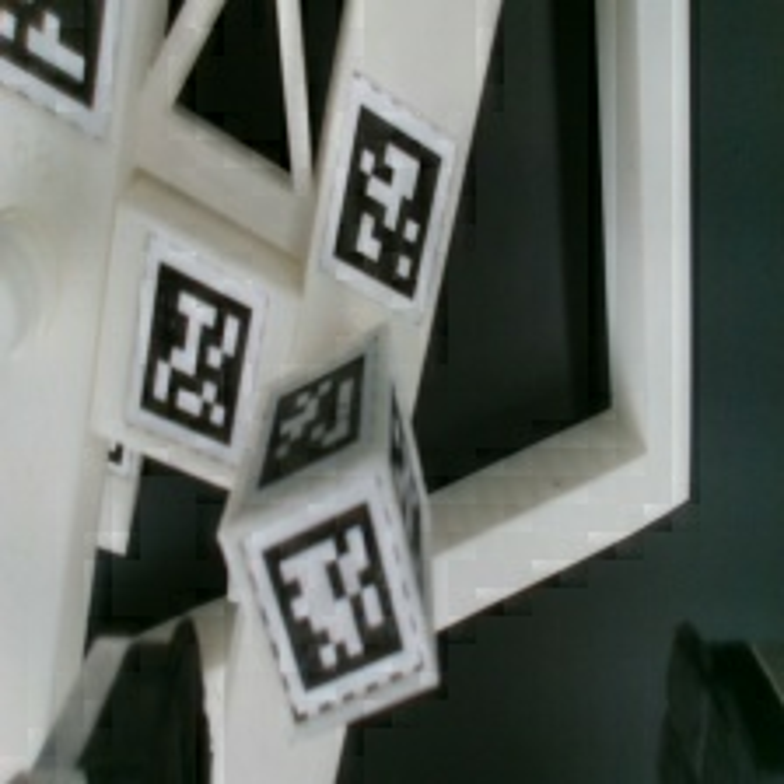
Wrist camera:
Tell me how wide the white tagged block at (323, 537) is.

Probably around 39 mm.

